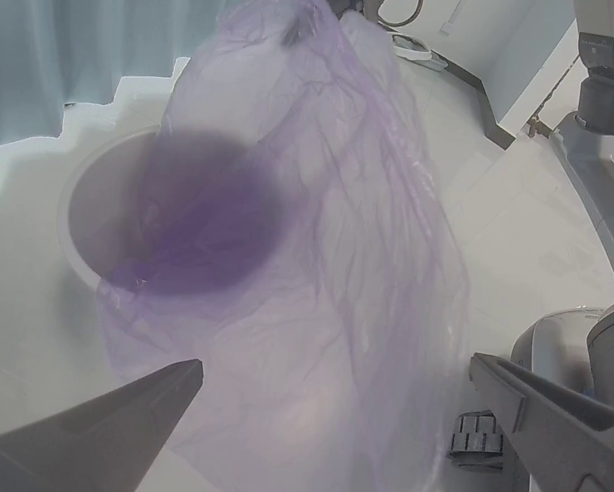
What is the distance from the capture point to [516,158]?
1268 millimetres

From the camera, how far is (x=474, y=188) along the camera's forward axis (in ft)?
3.003

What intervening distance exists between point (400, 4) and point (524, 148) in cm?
138.1

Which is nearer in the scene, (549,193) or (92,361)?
(92,361)

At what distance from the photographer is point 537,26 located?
1074 mm

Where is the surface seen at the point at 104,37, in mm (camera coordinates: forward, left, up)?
(452, 446, 429)

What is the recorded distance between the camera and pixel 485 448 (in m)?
0.298

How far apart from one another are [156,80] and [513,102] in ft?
5.053

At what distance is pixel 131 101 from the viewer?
2.088 ft

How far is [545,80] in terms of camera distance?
95.5cm

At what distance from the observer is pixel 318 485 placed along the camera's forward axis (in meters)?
0.318

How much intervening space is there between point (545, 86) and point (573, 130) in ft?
3.886

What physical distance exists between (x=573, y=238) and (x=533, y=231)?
1.121 ft

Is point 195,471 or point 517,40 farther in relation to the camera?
point 517,40

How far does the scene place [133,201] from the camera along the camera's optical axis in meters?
0.325

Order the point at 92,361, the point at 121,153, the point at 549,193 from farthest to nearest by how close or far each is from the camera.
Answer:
the point at 549,193 → the point at 92,361 → the point at 121,153

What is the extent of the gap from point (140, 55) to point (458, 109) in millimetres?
1542

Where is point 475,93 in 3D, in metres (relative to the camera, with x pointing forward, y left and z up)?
(1.781, -1.268, 1.135)

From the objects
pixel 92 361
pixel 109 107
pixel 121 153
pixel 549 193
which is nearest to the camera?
pixel 121 153

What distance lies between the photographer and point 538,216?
3.157ft

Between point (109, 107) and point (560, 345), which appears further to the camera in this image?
point (109, 107)

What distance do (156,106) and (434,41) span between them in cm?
220.5

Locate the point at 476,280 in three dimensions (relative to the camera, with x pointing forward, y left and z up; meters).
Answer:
(0.648, -0.417, -0.093)
